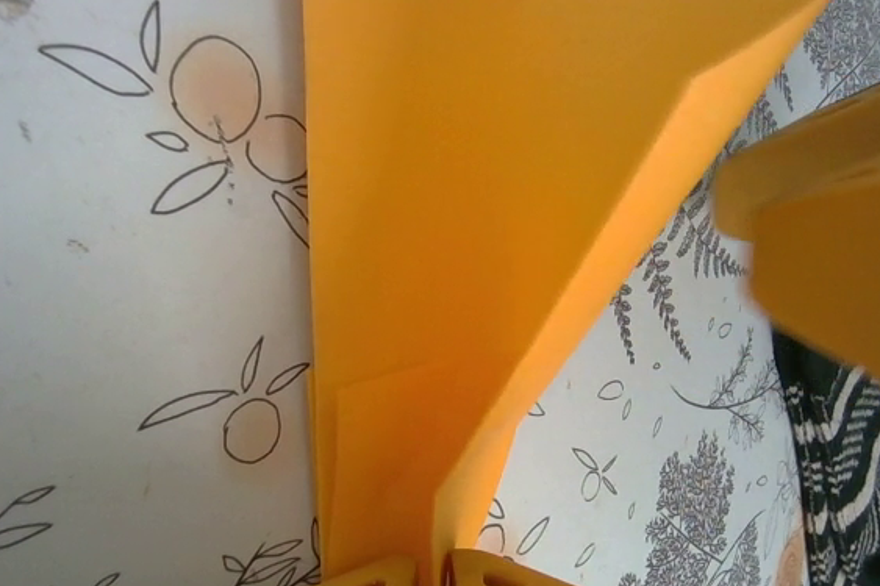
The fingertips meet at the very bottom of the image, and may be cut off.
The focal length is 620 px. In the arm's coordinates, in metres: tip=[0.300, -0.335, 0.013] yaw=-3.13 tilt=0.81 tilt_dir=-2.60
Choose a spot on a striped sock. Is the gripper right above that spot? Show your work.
Striped sock: pixel (860, 494)
Where the gripper would land: (434, 582)
Gap right in the picture ≈ 0.213 m
Gap up in the picture ≈ -0.032 m, after correcting for the viewing angle (in raw pixels, the point is above the landing spot)
Picture right, in the arm's axes = (cos(yaw), sin(yaw)) = (cos(-3.13), sin(-3.13)) = (-1.000, -0.012)
Picture up, in the arm's axes = (-sin(yaw), cos(yaw)) = (0.012, -1.000)
Move = gap right × picture right + gap up × picture up = 0.213 × (-1.000, -0.012) + (-0.032) × (0.012, -1.000) = (-0.213, 0.029) m
Goal = tip + move = (0.300, -0.335) + (-0.213, 0.029) = (0.087, -0.306) m
Distance to move = √((-0.213)² + 0.029²) = 0.215 m
Lined up (within 0.02 m)? 0.215 ≥ 0.02, so no
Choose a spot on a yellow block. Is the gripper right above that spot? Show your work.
Yellow block: pixel (841, 213)
Where the gripper would land: (434, 582)
Gap right in the picture ≈ 0.031 m
Gap up in the picture ≈ 0.053 m
Picture right, in the arm's axes = (cos(yaw), sin(yaw)) = (cos(-3.13), sin(-3.13)) = (-1.000, -0.012)
Picture up, in the arm's axes = (-sin(yaw), cos(yaw)) = (0.012, -1.000)
Move = gap right × picture right + gap up × picture up = 0.031 × (-1.000, -0.012) + 0.053 × (0.012, -1.000) = (-0.030, -0.053) m
Goal = tip + move = (0.300, -0.335) + (-0.030, -0.053) = (0.270, -0.388) m
Distance to move = √((-0.030)² + (-0.053)²) = 0.061 m
Lined up (within 0.02 m)? 0.061 ≥ 0.02, so no
